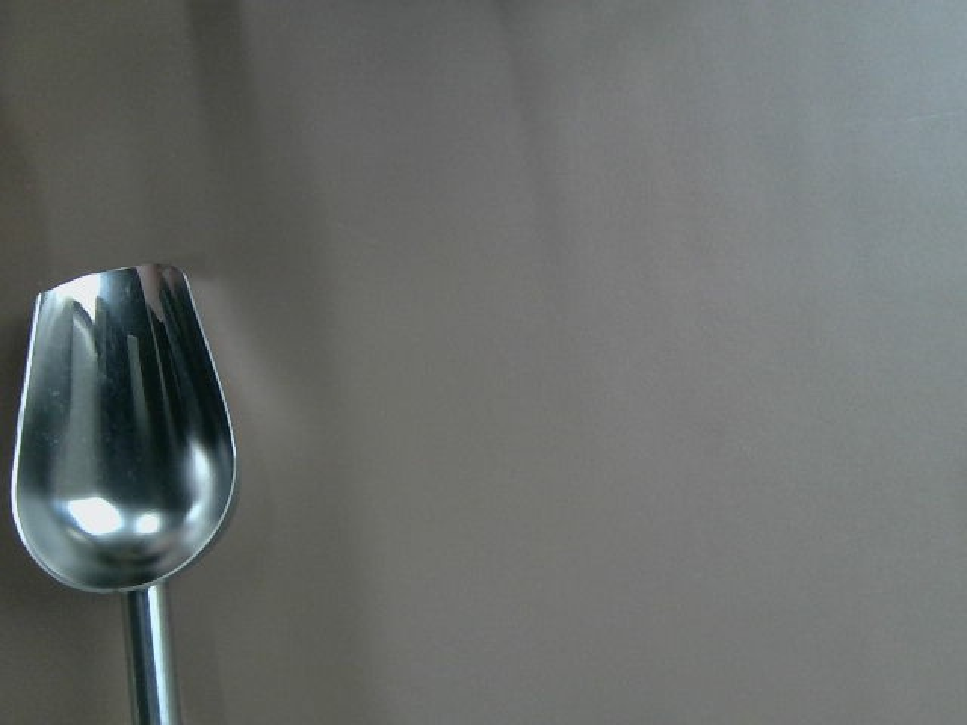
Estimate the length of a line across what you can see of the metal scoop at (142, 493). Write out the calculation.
Real span ≈ 9.3 cm
Edge pixels: (12, 482), (230, 502)
Span in pixels = √((230 - 12)² + (502 - 482)²) = 219 px
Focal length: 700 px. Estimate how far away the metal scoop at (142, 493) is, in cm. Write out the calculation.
Depth = focal length × real span / span in pixels = 700 × 9.3 / 219 = 29.7 cm
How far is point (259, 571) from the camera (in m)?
0.342
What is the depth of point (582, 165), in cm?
34.9
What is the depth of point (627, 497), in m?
0.349
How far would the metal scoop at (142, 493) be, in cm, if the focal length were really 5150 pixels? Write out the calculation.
Depth = focal length × real span / span in pixels = 5150 × 9.3 / 219 = 218.7 cm
